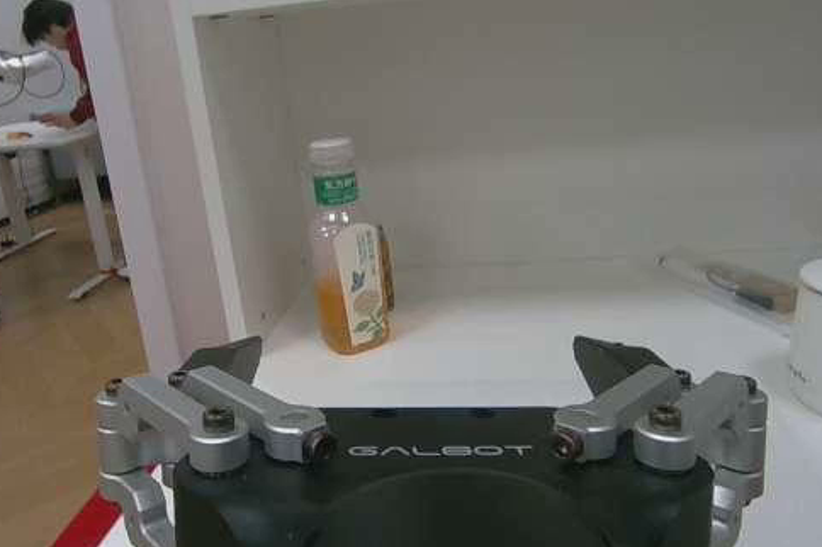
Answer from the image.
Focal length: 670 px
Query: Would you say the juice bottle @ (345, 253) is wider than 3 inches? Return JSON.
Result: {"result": false}
